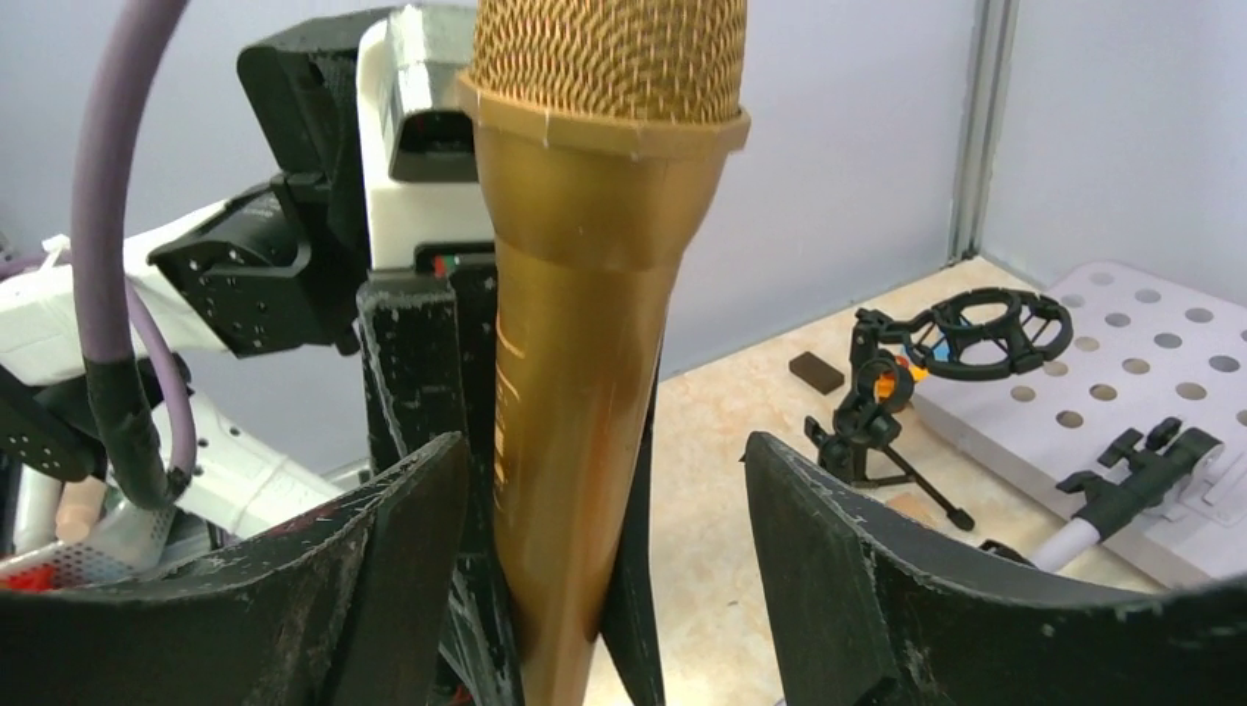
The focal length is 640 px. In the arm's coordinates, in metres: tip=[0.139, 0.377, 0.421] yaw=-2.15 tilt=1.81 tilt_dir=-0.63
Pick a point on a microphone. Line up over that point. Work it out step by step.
Microphone: pixel (599, 81)
Where the gripper would land: (606, 445)
Gap right in the picture ≈ 0.015 m
Gap up in the picture ≈ -0.016 m (measured in the arm's xy plane; from this camera angle, the point appears above the landing spot)
Picture right, in the arm's axes = (cos(yaw), sin(yaw)) = (cos(-2.15), sin(-2.15)) = (-0.547, -0.837)
Picture up, in the arm's axes = (-sin(yaw), cos(yaw)) = (0.837, -0.547)
Move = gap right * picture right + gap up * picture up = 0.015 * (-0.547, -0.837) + (-0.016) * (0.837, -0.547) = (-0.022, -0.004) m
Target = tip + move = (0.139, 0.377) + (-0.022, -0.004) = (0.117, 0.373) m
Distance to move = sqrt((-0.022)^2 + (-0.004)^2) = 0.022 m
Already lined up (within 0.02 m)? 0.022 >= 0.02, so no
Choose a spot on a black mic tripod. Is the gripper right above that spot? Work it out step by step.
Black mic tripod: pixel (1041, 309)
Where the gripper would land: (606, 445)
Gap right in the picture ≈ 0.256 m
Gap up in the picture ≈ 0.241 m
Picture right, in the arm's axes = (cos(yaw), sin(yaw)) = (cos(-2.15), sin(-2.15)) = (-0.547, -0.837)
Picture up, in the arm's axes = (-sin(yaw), cos(yaw)) = (0.837, -0.547)
Move = gap right * picture right + gap up * picture up = 0.256 * (-0.547, -0.837) + 0.241 * (0.837, -0.547) = (0.062, -0.346) m
Target = tip + move = (0.139, 0.377) + (0.062, -0.346) = (0.201, 0.031) m
Distance to move = sqrt(0.062^2 + (-0.346)^2) = 0.352 m
Lined up (within 0.02 m)? 0.352 >= 0.02, so no
